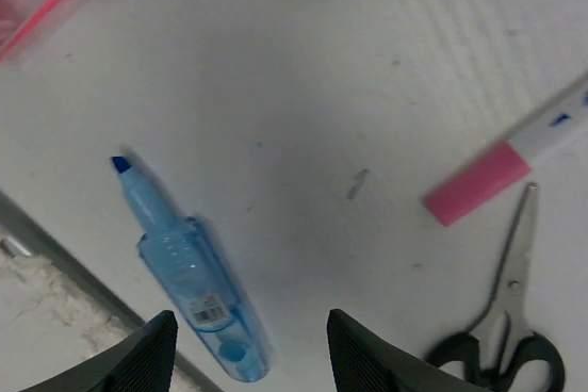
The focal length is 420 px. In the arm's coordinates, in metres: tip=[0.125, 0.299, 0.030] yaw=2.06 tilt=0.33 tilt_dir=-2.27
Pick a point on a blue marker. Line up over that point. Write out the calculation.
Blue marker: pixel (189, 274)
Spot straight below the gripper: (259, 269)
Offset right in the picture: about -0.025 m
Offset up in the picture: about 0.003 m
Picture right, in the arm's axes = (cos(yaw), sin(yaw)) = (cos(2.06), sin(2.06)) = (-0.470, 0.883)
Picture up, in the arm's axes = (-sin(yaw), cos(yaw)) = (-0.883, -0.470)
Move = offset right * picture right + offset up * picture up = -0.025 * (-0.470, 0.883) + 0.003 * (-0.883, -0.470) = (0.009, -0.023) m
New position = tip + move = (0.125, 0.299) + (0.009, -0.023) = (0.134, 0.276) m
Distance to move = sqrt(0.009^2 + (-0.023)^2) = 0.025 m
Lined up already (within 0.02 m)? 0.025 >= 0.02, so no
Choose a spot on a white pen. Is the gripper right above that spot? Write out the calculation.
White pen: pixel (503, 154)
Spot straight below the gripper: (259, 269)
Offset right in the picture: about 0.077 m
Offset up in the picture: about 0.053 m
Picture right, in the arm's axes = (cos(yaw), sin(yaw)) = (cos(2.06), sin(2.06)) = (-0.470, 0.883)
Picture up, in the arm's axes = (-sin(yaw), cos(yaw)) = (-0.883, -0.470)
Move = offset right * picture right + offset up * picture up = 0.077 * (-0.470, 0.883) + 0.053 * (-0.883, -0.470) = (-0.083, 0.043) m
New position = tip + move = (0.125, 0.299) + (-0.083, 0.043) = (0.042, 0.342) m
Distance to move = sqrt((-0.083)^2 + 0.043^2) = 0.093 m
Lined up (within 0.02 m)? 0.093 >= 0.02, so no
